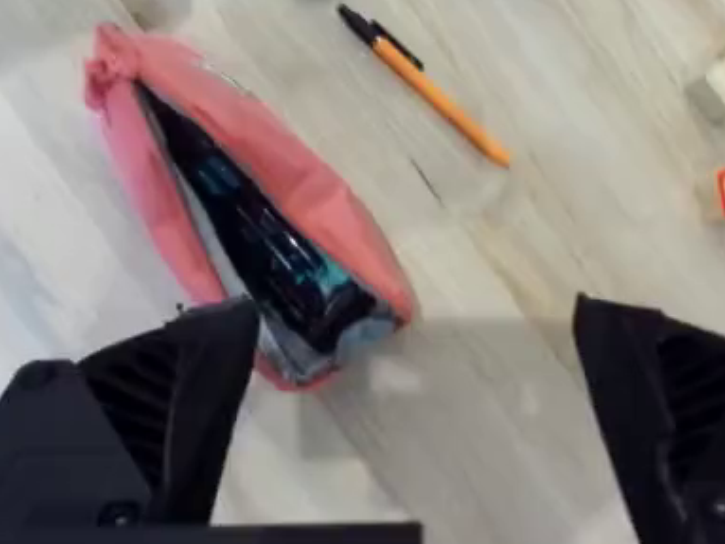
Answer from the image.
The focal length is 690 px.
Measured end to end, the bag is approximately 20 cm.
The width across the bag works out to 9 cm.
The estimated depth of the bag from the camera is 35 cm.
